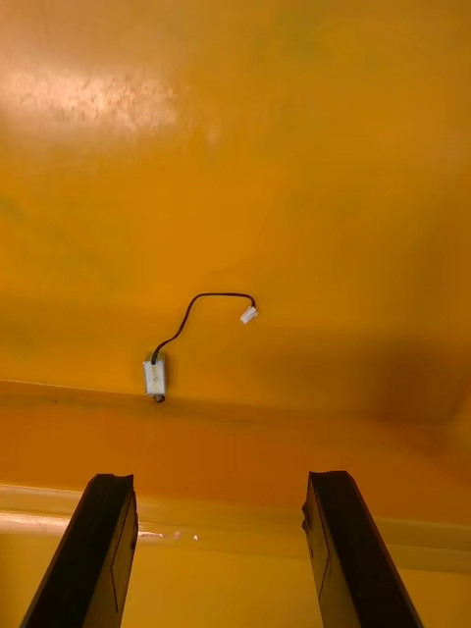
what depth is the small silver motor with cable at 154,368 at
0.204 m
